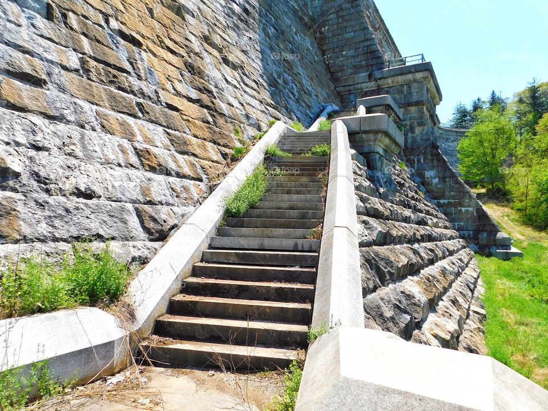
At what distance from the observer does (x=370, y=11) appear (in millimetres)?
19500

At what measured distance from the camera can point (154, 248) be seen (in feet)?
14.8

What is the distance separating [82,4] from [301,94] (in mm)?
10003

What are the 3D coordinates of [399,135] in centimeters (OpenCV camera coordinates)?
(330, -183, 864)

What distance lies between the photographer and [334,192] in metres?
5.56

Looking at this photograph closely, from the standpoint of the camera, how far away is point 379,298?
13.7 feet

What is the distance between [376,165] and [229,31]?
20.0 ft

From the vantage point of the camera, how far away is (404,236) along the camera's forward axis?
6.74 meters

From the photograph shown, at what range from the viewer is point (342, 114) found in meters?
14.2

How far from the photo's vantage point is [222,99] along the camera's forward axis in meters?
7.83

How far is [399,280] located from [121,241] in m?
4.16

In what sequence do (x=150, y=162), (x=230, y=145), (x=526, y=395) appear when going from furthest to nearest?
(x=230, y=145) → (x=150, y=162) → (x=526, y=395)

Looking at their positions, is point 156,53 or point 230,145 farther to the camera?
point 230,145

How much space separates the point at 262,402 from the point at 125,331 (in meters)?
1.54

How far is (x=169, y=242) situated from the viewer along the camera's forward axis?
461cm

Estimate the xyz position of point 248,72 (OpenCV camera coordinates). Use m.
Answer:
(-0.77, -4.06, 10.05)

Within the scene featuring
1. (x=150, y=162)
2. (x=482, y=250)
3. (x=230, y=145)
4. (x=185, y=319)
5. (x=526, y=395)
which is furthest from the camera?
(x=482, y=250)

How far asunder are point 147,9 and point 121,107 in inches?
117

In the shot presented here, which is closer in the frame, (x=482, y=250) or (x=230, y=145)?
(x=230, y=145)

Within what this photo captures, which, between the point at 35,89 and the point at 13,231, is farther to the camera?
the point at 35,89

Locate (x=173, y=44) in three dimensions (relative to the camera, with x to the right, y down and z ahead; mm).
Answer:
(-2119, -3391, 6938)

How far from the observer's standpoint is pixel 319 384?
189 centimetres

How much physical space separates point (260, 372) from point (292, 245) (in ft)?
7.15
